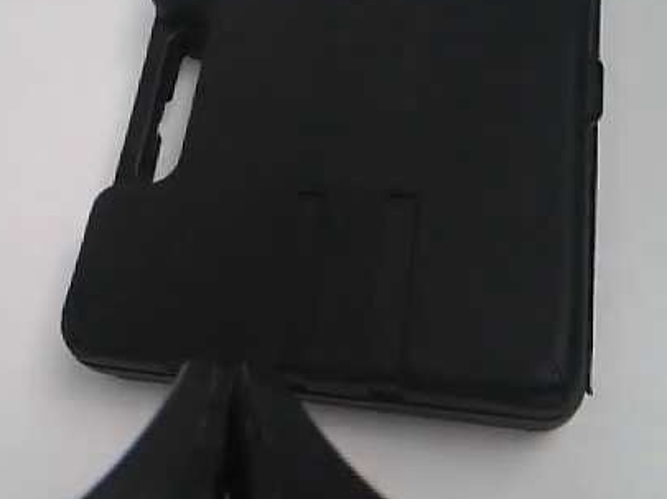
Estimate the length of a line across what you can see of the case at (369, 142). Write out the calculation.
Actual size ≈ 21.8 cm
Opposite edges: (129, 132), (594, 152)
Size in pixels = sqrt((594 - 129)^2 + (152 - 132)^2) = 465 px
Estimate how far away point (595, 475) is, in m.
0.324
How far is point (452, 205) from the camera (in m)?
0.329
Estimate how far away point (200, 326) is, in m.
0.343
